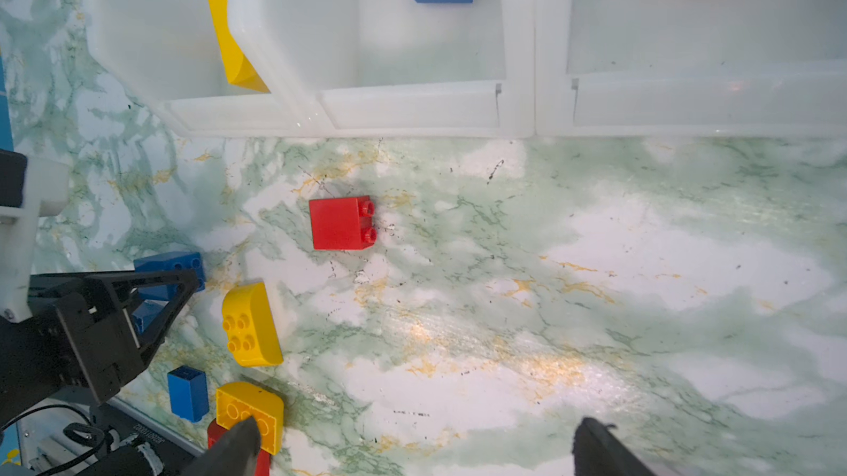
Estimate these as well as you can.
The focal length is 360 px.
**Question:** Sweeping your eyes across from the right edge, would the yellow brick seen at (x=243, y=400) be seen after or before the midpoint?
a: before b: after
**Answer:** b

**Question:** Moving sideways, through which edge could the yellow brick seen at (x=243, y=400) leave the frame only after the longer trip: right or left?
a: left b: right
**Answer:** b

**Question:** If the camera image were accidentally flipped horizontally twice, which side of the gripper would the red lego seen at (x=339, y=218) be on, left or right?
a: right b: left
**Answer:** b

